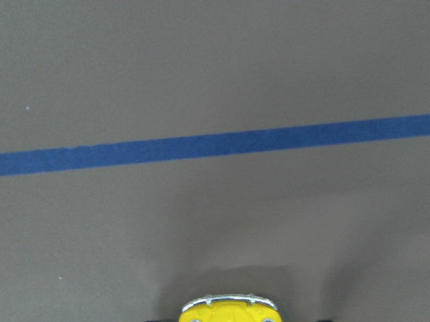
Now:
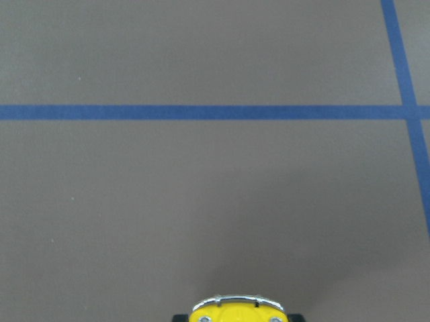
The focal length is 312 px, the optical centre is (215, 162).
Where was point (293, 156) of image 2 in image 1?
[334, 191]
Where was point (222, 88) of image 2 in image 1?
[238, 100]
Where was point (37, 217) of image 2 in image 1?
[22, 297]
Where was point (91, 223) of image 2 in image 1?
[89, 297]
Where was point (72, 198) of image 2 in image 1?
[59, 272]
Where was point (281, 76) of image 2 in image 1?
[322, 73]
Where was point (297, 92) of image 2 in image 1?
[343, 97]
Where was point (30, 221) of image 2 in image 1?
[15, 303]
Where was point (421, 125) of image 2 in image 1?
out of view
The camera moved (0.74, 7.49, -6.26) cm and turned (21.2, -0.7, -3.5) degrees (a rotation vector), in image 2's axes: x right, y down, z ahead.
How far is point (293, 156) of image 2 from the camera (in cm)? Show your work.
Same point in image 1: (334, 191)
Lens distortion: small
Corrected for the turn = (334, 191) rotated by (-21.2, 0.7, 3.5) degrees = (347, 327)
Parallax in y = 327 − 156 = 171 px
Pixels from centre = 327 − 162 = 165 px
Depth = (focal length × move down − pixels from centre × move ahead) ÷ parallax = (312 × 7.49 − 165 × (-6.26)) ÷ 171 = (2336.88 − (-1032.9)) ÷ 171 = 3369.78 ÷ 171 = 19.7 cm
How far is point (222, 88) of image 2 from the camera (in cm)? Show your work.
Same point in image 1: (238, 100)
Lens distortion: small
Corrected for the turn = (238, 100) rotated by (-21.2, 0.7, 3.5) degrees = (242, 218)
Parallax in y = 218 − 88 = 130 px
Pixels from centre = 218 − 162 = 56 px
Depth = (focal length × move down − pixels from centre × move ahead) ÷ parallax = (312 × 7.49 − 56 × (-6.26)) ÷ 130 = (2336.88 − (-350.56)) ÷ 130 = 2687.44 ÷ 130 = 20.7 cm
